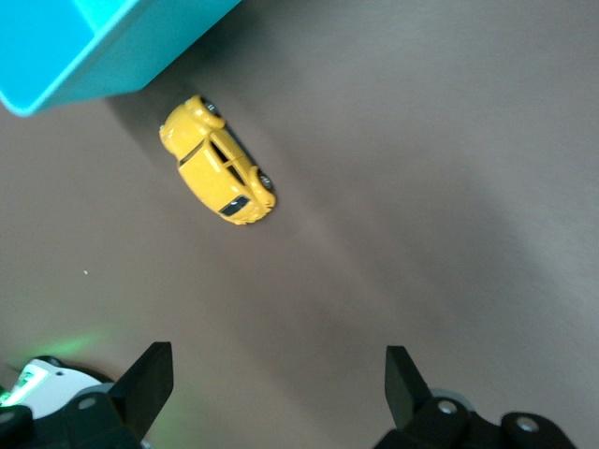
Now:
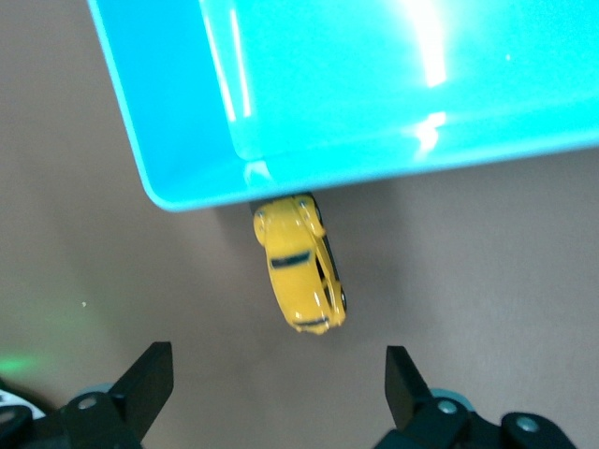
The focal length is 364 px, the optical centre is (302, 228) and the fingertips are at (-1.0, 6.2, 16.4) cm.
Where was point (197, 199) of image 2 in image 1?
[44, 91]
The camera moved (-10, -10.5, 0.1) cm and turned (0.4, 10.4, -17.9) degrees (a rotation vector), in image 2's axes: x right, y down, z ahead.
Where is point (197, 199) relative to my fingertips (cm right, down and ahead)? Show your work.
In image 1: (44, 91)
Lens distortion: small
Corrected for the turn = (44, 91) rotated by (-0.4, -10.4, 17.9) degrees = (-2, -21)
Parallax in y = -21 - 199 = -220 px
Pixels from centre = -21 - 228 = -249 px
Depth = (focal length * move down - pixels from centre * move ahead) / parallax = (364 * (-10.5) - (-249) * 0.1) / (-220) = (-3822 - (-24.9)) / (-220) = -3797.1 / (-220) = 17.3 cm
Right of the camera = (x - centre x) * depth / focal length = (197 - 302) * 17.3 / 364 = -5.0 cm
Down from the camera = (y - centre y) * depth / focal length = (199 - 228) * 17.3 / 364 = -1.4 cm
Offset = (right, down, depth) - fingertips = (-5.0, -1.4, 17.3) - (-1.0, 6.2, 16.4) = (-4.0, -7.6, 0.9) cm
Would the fingertips close on that exact spot? no
